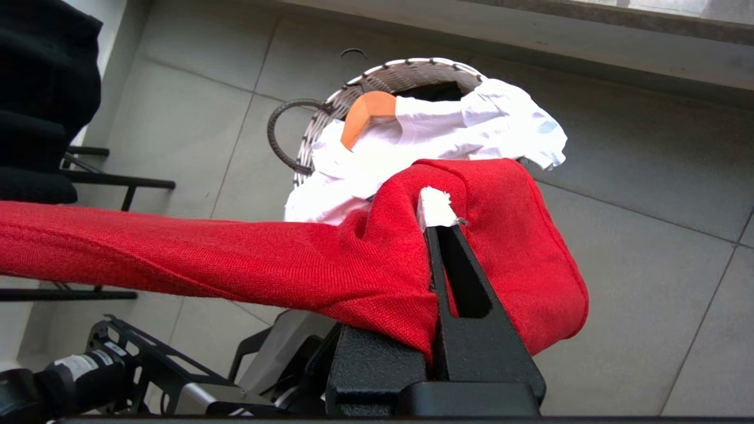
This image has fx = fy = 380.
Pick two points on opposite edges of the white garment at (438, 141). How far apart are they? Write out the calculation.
Physical span ≈ 38.9 cm
Edge pixels: (311, 175), (547, 113)
Span in the image = √((547 − 311)² + (175 − 113)²) = 244 px
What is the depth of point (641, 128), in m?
0.772
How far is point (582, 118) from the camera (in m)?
0.819
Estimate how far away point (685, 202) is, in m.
0.731
